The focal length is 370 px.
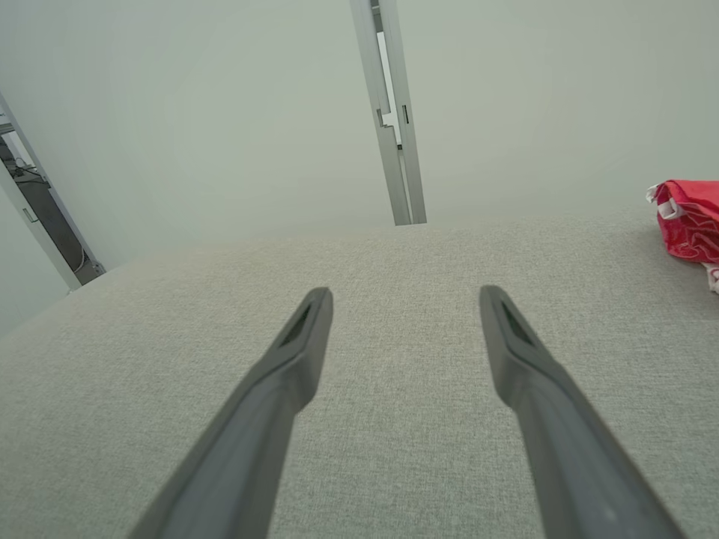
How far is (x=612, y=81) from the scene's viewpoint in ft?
2.021

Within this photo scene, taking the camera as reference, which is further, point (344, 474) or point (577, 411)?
point (344, 474)

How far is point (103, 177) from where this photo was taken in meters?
1.065

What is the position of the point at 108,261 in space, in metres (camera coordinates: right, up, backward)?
(-0.793, 0.025, -1.237)

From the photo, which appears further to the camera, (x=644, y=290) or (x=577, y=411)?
(x=644, y=290)

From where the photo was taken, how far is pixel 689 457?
7.03 inches

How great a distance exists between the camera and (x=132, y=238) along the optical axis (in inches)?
45.42

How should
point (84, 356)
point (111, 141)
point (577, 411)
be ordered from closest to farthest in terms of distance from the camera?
1. point (577, 411)
2. point (84, 356)
3. point (111, 141)

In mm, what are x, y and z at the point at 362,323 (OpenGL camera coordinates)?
(4, -48, -337)

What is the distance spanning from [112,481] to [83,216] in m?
1.149

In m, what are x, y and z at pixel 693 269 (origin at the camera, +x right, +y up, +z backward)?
(0.293, 0.000, -0.296)

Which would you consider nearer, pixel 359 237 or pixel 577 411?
pixel 577 411

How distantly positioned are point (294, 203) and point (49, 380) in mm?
628

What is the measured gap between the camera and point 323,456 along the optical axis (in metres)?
0.240

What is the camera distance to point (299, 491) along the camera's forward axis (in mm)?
227

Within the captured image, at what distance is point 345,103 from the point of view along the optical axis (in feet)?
2.552

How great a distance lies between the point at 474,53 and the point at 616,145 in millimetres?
323

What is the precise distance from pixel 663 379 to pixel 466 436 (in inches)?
5.20

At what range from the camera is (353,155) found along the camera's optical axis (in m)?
0.828

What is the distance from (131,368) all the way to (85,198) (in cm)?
99.3

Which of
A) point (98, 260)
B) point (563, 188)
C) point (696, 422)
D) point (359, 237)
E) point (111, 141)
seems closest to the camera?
point (696, 422)

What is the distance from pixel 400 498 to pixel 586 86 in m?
0.739

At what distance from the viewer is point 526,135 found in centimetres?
70.2
